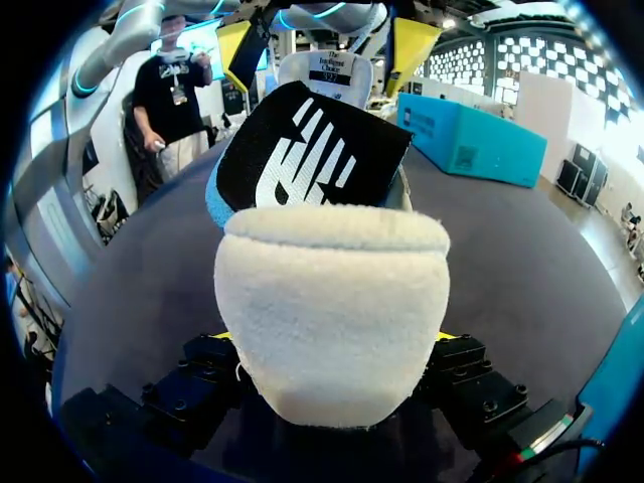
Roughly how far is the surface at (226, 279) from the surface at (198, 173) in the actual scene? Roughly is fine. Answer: 19 inches
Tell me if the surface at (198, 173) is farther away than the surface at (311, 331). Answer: Yep
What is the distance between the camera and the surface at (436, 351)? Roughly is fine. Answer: 3 inches
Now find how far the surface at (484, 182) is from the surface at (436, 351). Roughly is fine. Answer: 16 inches
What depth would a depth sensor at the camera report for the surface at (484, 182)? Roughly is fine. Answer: 13 inches
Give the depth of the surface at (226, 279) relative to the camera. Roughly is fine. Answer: 2 inches
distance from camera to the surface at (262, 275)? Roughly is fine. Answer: 2 inches
